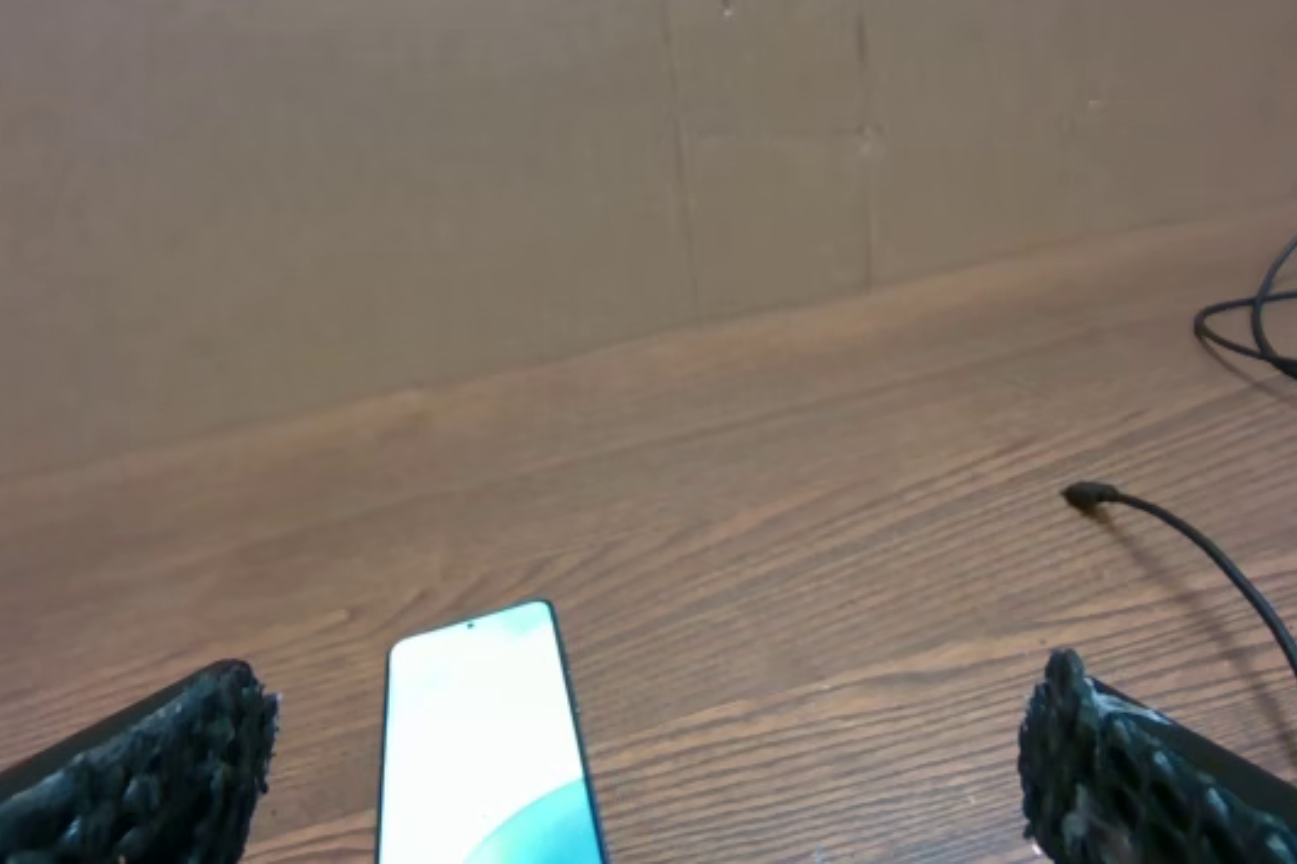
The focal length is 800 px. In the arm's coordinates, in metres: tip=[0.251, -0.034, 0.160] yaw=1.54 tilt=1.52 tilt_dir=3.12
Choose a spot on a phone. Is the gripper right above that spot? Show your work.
Phone: at (488, 786)
Going straight down, the gripper lands: below the picture
Gap right in the picture ≈ -0.084 m
Gap up in the picture ≈ 0.116 m
Picture right, in the arm's axes = (cos(yaw), sin(yaw)) = (cos(1.54), sin(1.54)) = (0.031, 1.000)
Picture up, in the arm's axes = (-sin(yaw), cos(yaw)) = (-1.000, 0.031)
Move = gap right · picture right + gap up · picture up = -0.084 · (0.031, 1.000) + 0.116 · (-1.000, 0.031) = (-0.119, -0.080) m
New position = tip + move = (0.251, -0.034) + (-0.119, -0.080) = (0.132, -0.114) m
Distance to move = √((-0.119)² + (-0.080)²) = 0.143 m
Lined up (within 0.02 m)? 0.143 ≥ 0.02, so no
